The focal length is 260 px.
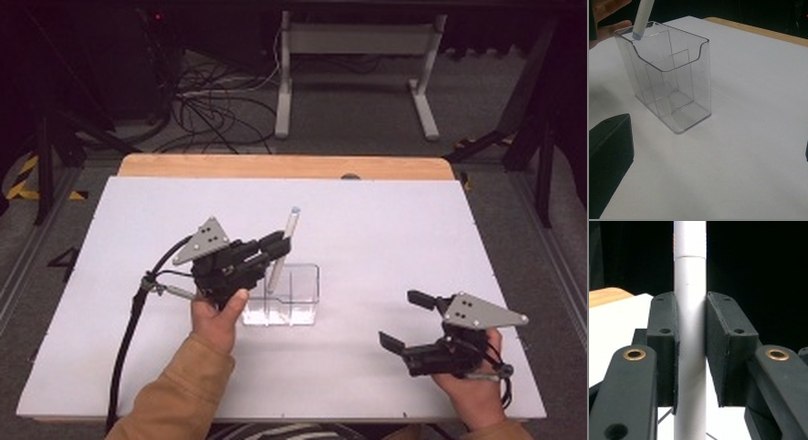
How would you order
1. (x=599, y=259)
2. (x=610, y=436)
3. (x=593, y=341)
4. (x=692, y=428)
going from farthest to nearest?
(x=599, y=259), (x=593, y=341), (x=692, y=428), (x=610, y=436)

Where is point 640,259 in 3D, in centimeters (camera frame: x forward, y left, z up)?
(131.5, 29.8, 36.5)

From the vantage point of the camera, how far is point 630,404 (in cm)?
5.5

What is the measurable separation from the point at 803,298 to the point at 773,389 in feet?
3.277

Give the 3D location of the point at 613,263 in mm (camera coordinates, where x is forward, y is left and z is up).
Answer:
(1284, 428, 336)

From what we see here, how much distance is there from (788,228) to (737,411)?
82.2 cm

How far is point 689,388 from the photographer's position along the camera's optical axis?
0.098 m

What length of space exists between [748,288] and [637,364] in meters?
1.051

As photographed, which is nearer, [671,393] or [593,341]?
[671,393]

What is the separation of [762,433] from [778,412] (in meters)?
0.015

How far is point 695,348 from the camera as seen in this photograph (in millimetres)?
101

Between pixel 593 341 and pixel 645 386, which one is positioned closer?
pixel 645 386

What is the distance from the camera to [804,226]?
0.943 meters

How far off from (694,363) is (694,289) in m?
0.027

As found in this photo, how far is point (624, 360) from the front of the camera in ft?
0.228

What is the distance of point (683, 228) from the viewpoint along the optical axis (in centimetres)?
9.5

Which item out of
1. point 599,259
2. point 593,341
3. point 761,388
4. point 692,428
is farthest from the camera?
point 599,259

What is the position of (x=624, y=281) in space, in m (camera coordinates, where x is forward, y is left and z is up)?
(1.401, 0.404, 0.265)

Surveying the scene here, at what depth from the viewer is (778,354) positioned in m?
0.081

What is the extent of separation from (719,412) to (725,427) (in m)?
0.023

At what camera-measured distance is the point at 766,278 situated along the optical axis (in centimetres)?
104.5

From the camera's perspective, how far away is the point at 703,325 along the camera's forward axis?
0.331 feet

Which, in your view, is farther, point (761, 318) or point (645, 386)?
point (761, 318)
